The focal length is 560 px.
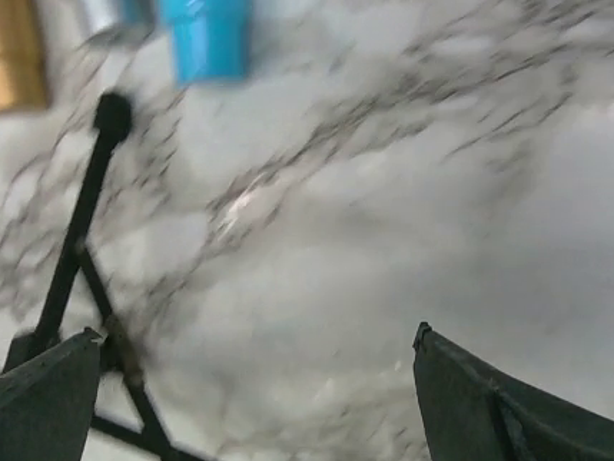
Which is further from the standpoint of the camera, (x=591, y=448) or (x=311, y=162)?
(x=311, y=162)

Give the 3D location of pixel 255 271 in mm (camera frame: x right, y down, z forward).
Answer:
(-21, 17, 229)

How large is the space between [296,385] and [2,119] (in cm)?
19.9

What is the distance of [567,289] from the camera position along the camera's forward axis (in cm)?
18.2

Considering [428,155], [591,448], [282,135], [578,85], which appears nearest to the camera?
[591,448]

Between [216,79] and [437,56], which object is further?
[216,79]

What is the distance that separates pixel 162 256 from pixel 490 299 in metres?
0.14

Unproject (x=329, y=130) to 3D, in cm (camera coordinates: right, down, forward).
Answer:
(0.8, -3.6, 20.9)

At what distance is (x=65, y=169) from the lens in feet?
0.87

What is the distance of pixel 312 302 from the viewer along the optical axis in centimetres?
22.0

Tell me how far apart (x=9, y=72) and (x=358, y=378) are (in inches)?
7.79

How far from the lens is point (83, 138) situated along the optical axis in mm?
259

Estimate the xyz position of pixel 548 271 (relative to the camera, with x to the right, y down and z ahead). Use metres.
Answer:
(0.078, 0.013, 0.184)

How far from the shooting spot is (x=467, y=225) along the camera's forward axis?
192mm

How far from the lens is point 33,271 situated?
285 millimetres

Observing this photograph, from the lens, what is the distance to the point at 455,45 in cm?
18.8

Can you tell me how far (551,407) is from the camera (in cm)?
9.3

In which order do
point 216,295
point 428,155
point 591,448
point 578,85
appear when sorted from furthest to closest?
point 216,295
point 428,155
point 578,85
point 591,448

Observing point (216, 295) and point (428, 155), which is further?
point (216, 295)

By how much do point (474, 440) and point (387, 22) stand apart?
143 millimetres

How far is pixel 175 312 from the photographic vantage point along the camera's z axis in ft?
0.82

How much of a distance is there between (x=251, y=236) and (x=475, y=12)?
0.370 ft

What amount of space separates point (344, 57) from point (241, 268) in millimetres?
91
